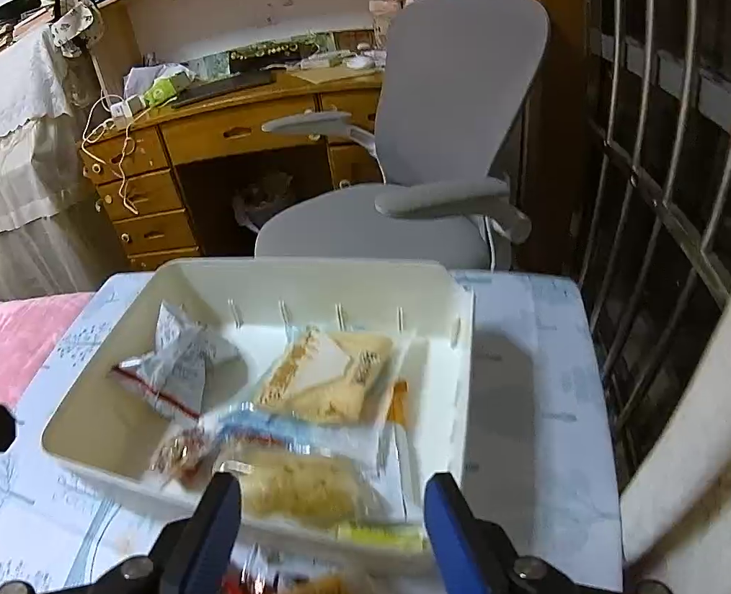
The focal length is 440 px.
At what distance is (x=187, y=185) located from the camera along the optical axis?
4.332ft

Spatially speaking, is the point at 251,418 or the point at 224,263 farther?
the point at 224,263

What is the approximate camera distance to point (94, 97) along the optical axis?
1.263 m

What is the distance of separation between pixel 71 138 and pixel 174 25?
0.592m

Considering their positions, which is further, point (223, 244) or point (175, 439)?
point (223, 244)

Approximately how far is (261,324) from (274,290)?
0.052m

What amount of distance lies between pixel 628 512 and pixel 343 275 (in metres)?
0.308

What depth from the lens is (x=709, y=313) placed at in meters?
0.405

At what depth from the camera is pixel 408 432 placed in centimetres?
34.3

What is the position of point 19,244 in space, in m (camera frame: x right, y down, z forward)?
(-1.302, -0.263, 1.306)

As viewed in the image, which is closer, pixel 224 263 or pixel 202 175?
pixel 224 263

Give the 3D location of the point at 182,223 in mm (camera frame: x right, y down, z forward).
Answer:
(-591, -258, 1357)

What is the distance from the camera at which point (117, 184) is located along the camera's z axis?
49.38 inches

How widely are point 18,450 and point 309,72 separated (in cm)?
121.8

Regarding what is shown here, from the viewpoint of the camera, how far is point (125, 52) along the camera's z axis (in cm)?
133.3

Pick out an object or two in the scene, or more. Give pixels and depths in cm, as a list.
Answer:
- cream tray (91, 388): 31.8 cm
- pale bun packet (298, 488): 25.3 cm

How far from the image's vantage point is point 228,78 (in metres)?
1.324

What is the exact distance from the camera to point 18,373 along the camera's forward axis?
2.061ft
